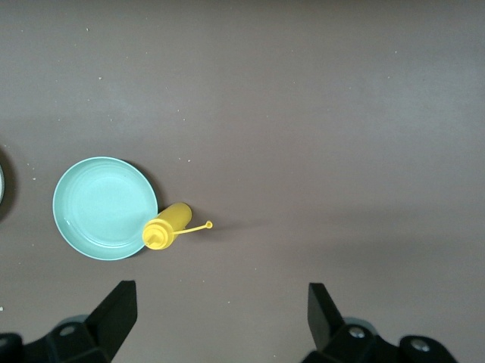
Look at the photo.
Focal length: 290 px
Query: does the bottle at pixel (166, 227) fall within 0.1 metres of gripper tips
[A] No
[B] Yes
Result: [A] No
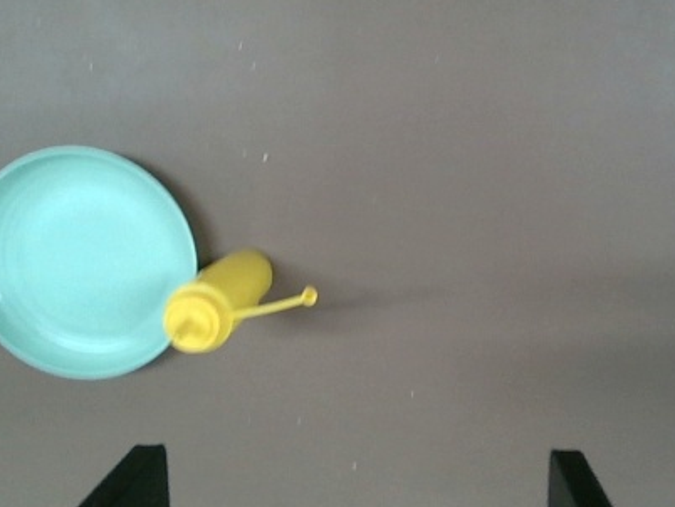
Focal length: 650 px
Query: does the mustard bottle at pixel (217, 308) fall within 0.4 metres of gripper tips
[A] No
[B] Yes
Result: [B] Yes
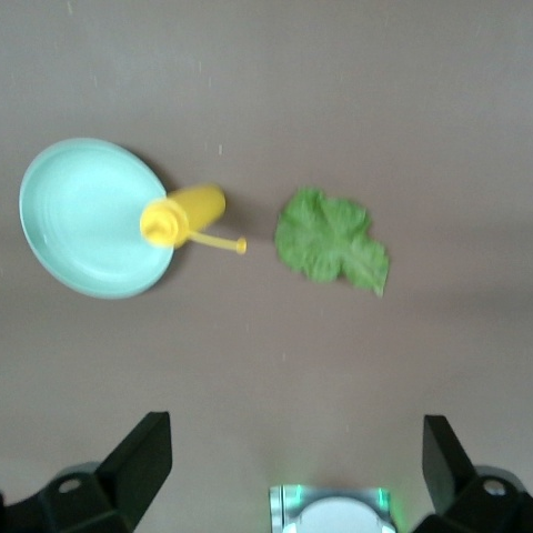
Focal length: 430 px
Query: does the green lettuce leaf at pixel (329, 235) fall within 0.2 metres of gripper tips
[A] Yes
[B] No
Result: [B] No
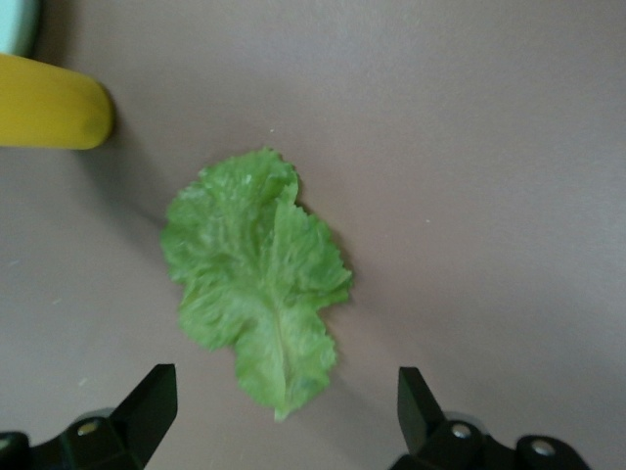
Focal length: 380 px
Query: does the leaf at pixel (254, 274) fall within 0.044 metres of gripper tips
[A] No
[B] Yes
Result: [A] No
